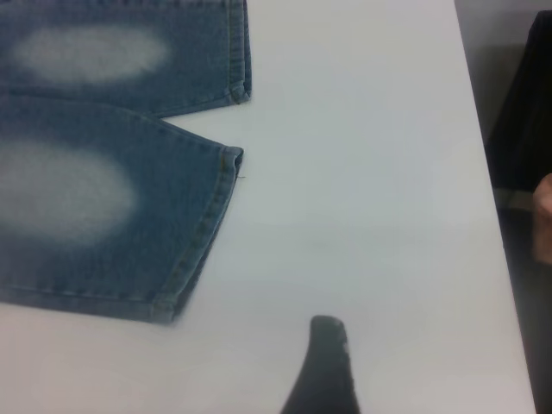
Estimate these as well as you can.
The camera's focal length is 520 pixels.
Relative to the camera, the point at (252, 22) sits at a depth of 0.633 meters.
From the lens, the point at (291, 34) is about 0.624 meters away.
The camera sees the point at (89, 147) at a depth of 0.520 meters.
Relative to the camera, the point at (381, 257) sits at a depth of 0.456 meters.
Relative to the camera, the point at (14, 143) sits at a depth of 0.522 meters.
